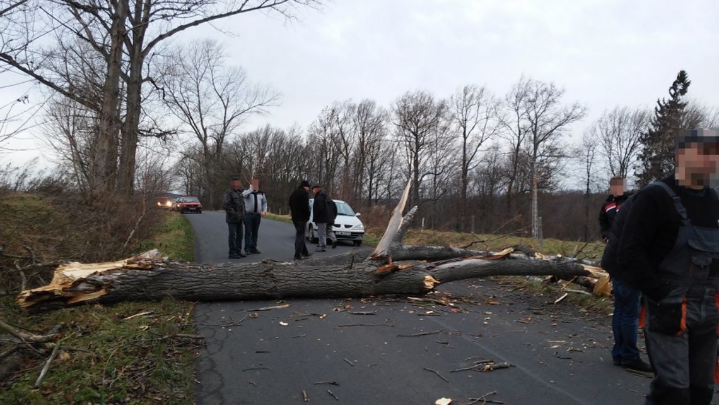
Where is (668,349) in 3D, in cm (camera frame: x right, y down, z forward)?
(170, 80, 244)

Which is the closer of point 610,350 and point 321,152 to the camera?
point 610,350

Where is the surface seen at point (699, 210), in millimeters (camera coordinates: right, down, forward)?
(1888, 42, 2465)

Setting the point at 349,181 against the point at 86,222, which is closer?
the point at 86,222

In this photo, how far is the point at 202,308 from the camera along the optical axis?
6.20m

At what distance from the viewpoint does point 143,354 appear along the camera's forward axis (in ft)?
13.3

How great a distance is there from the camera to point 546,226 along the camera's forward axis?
52688 millimetres

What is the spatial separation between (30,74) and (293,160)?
167 ft

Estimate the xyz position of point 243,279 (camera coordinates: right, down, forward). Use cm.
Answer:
(-171, 113, 651)

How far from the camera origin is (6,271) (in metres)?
5.62

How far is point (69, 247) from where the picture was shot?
6.93 metres

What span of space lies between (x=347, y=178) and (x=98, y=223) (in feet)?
102

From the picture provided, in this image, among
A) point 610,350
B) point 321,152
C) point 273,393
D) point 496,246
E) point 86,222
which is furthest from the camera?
point 321,152

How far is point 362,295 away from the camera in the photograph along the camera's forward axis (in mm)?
6906

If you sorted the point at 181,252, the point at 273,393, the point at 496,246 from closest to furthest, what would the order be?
1. the point at 273,393
2. the point at 181,252
3. the point at 496,246

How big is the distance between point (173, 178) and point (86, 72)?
4.48 meters

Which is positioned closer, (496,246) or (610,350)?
(610,350)

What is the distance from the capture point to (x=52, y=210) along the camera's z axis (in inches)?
322

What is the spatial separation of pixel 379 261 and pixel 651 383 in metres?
5.06

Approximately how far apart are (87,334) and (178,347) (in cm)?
91

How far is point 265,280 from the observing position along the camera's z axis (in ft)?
21.5

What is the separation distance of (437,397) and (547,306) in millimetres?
4068

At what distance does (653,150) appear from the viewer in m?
39.2
